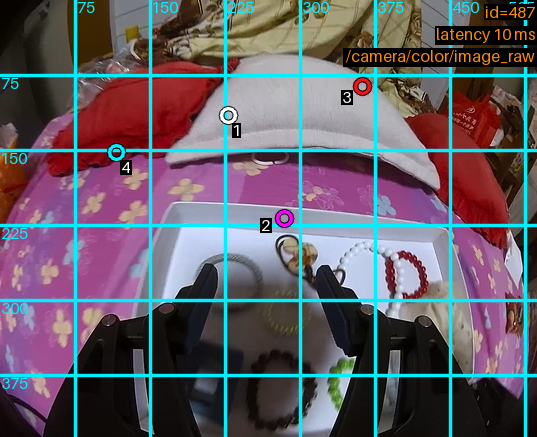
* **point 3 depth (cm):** 25.2
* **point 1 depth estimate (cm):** 23.2
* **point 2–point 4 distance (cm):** 27.5
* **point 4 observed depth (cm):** 24.8
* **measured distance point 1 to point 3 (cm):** 21.6
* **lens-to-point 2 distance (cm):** 19.6
